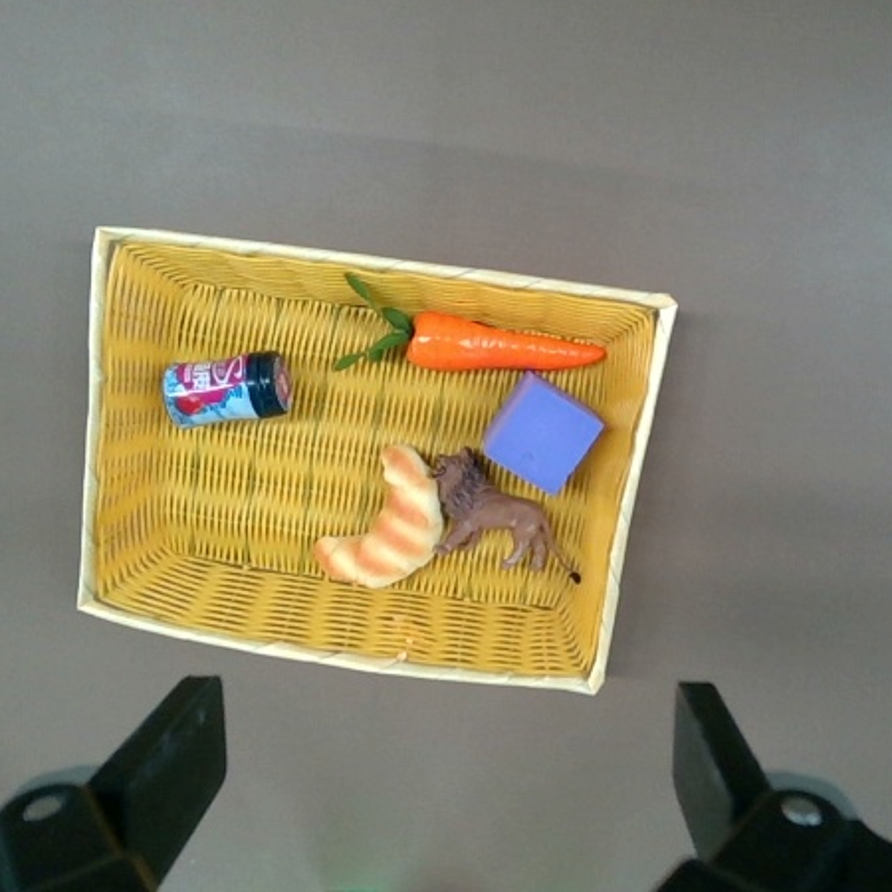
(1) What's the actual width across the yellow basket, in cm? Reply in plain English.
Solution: It's about 38.2 cm across.
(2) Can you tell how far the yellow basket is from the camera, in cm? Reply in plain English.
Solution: 60.3 cm or so.
